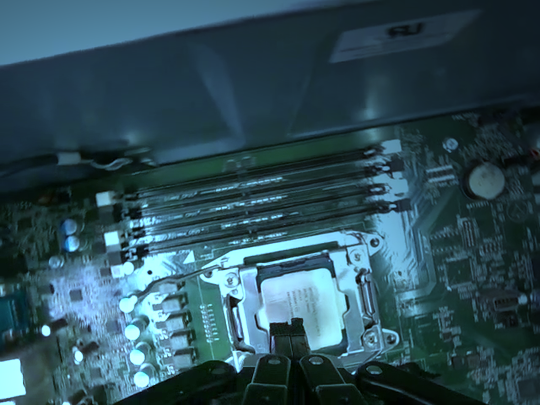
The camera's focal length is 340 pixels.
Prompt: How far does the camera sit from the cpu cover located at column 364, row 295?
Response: 182 millimeters

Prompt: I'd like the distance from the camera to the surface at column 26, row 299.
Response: 183 millimeters

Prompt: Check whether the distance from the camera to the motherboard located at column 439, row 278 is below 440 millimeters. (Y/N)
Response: Y

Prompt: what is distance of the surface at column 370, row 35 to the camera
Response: 70 millimeters

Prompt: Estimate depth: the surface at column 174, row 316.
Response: 180 millimeters

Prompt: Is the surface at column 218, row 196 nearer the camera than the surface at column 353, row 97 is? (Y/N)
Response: N

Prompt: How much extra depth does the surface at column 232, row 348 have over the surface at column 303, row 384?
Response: 77 millimeters

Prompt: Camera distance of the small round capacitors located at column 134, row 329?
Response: 177 millimeters

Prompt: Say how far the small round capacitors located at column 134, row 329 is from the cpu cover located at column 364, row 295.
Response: 125 millimeters

